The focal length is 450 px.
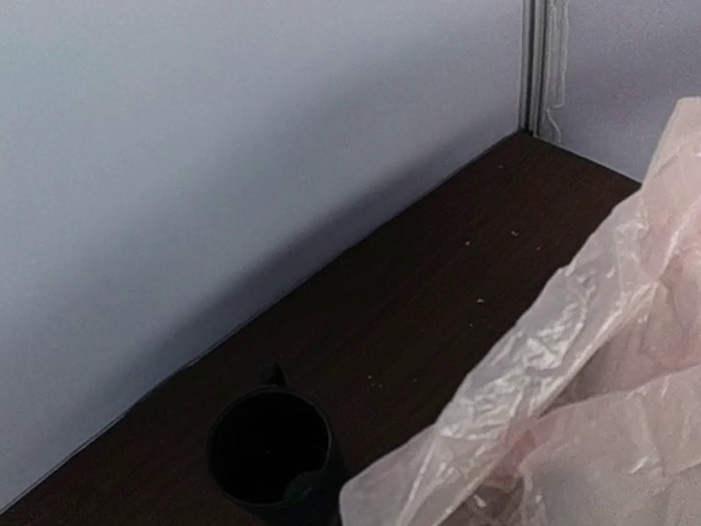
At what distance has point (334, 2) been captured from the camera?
1.224 feet

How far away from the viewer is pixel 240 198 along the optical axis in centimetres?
40.8

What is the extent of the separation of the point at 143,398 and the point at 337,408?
0.207 meters

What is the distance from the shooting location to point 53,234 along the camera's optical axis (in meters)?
0.301

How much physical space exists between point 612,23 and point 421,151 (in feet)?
1.123

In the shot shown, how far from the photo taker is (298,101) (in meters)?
0.404

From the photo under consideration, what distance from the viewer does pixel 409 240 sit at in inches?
20.58

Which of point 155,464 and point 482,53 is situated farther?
point 482,53

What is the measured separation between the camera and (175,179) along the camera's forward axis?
1.168 feet

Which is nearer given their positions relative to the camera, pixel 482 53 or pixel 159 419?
pixel 159 419

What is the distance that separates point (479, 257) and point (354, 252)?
0.142 m

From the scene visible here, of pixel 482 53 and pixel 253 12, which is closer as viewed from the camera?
pixel 253 12

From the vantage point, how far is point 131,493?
342 mm

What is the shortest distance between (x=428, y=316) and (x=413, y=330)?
0.071 ft

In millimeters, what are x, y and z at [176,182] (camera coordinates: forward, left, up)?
(358, 145, 68)

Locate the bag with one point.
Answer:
(619,408)

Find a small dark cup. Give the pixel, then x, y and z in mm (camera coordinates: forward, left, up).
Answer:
(272, 458), at (327, 62, -151)

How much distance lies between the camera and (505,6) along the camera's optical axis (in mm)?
532

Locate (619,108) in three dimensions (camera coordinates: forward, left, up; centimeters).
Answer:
(57.1, -40.0, 23.7)
